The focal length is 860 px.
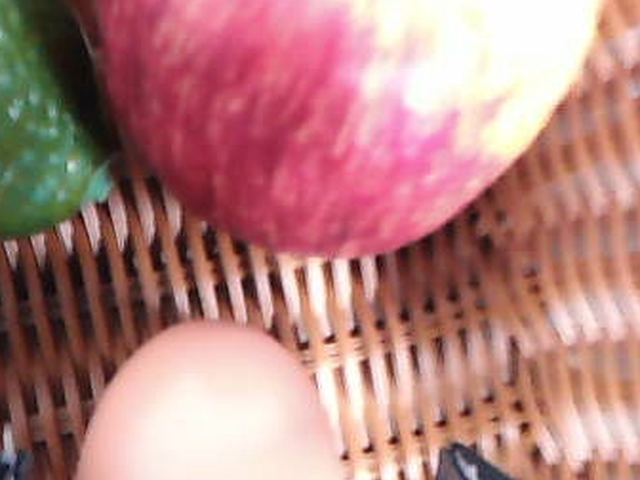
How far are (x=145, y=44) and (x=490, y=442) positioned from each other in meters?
0.107

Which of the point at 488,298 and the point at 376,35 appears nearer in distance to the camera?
the point at 376,35

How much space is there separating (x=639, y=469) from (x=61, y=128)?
11.4cm

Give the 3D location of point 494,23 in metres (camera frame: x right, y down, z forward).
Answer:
(0.021, -0.026, 0.107)

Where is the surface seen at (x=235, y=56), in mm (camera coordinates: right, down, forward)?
(-10, -22, 103)

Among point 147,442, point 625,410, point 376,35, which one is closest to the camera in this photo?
point 376,35

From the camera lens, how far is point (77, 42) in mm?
134

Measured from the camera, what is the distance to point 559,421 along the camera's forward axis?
0.168 metres

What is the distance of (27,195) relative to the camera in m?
0.131

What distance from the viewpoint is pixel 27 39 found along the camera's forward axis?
0.123 meters

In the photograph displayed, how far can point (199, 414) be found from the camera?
129 mm

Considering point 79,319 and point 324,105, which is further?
point 79,319

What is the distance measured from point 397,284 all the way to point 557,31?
0.071 m

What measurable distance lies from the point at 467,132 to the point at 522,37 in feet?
0.043

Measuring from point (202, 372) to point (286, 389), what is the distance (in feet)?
0.045

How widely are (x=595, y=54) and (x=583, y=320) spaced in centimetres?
4.7

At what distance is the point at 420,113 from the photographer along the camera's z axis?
0.106 metres

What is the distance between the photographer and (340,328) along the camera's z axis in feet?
0.557

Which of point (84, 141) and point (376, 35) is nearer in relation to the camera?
point (376, 35)

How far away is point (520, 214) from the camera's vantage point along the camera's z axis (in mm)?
168

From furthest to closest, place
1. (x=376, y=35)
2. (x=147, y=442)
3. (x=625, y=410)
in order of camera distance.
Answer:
1. (x=625, y=410)
2. (x=147, y=442)
3. (x=376, y=35)

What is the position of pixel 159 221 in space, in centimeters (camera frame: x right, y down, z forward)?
(-3.1, -0.4, 16.6)

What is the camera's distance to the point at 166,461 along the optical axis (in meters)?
0.126
